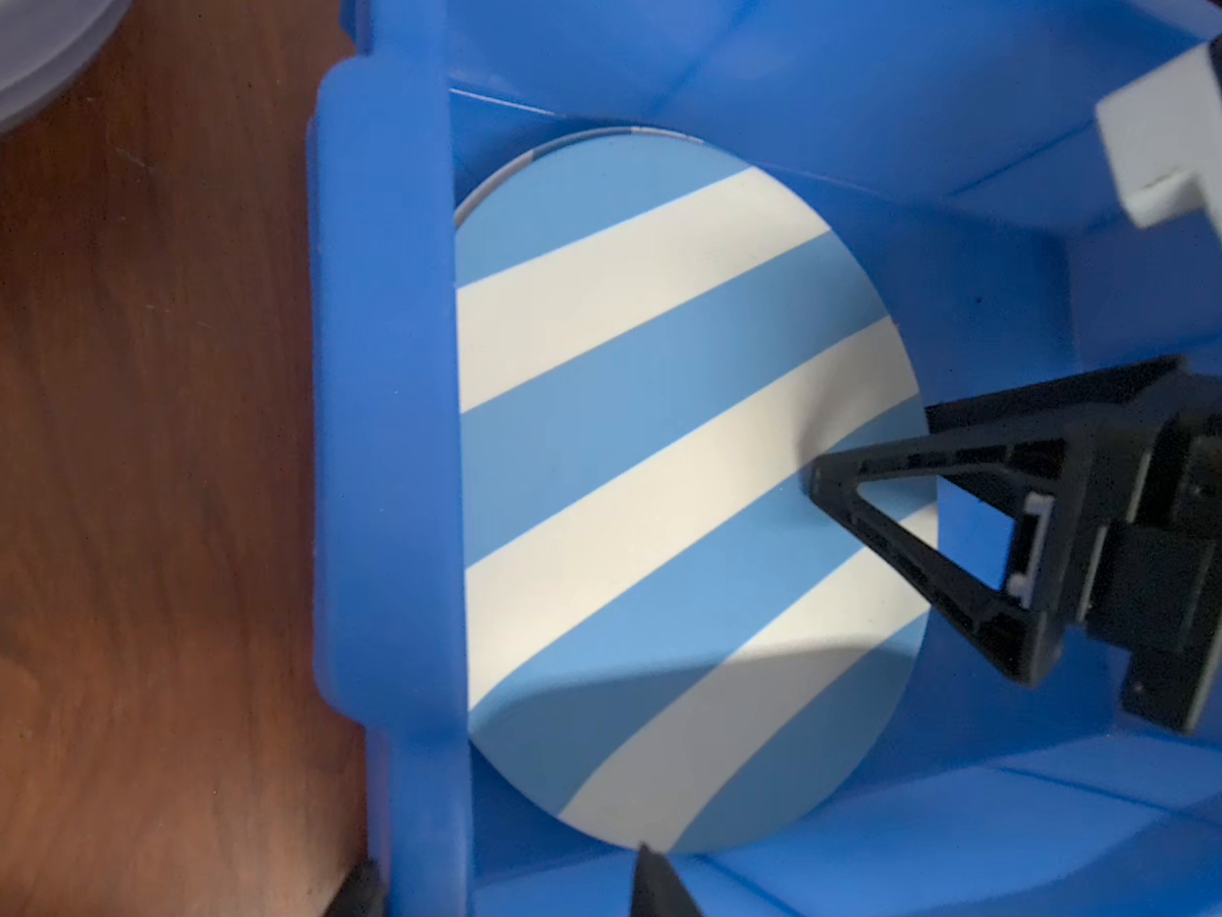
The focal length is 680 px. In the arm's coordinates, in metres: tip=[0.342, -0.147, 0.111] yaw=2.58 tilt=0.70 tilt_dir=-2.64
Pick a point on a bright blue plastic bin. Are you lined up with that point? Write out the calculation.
Bright blue plastic bin: pixel (878, 29)
Where the gripper would land if lowered straight down: (369, 749)
Gap right in the image ≈ 0.127 m
Gap up in the image ≈ 0.187 m
Image right, in the arm's axes = (cos(yaw), sin(yaw)) = (cos(2.58), sin(2.58)) = (-0.846, 0.533)
Image up, in the arm's axes = (-sin(yaw), cos(yaw)) = (-0.533, -0.846)
Move = gap right * image right + gap up * image up = 0.127 * (-0.846, 0.533) + 0.187 * (-0.533, -0.846) = (-0.207, -0.091) m
New position = tip + move = (0.342, -0.147) + (-0.207, -0.091) = (0.135, -0.238) m
Length of the move = sqrt((-0.207)^2 + (-0.091)^2) = 0.226 m
Lined up (within 0.02 m)? 0.226 >= 0.02, so no
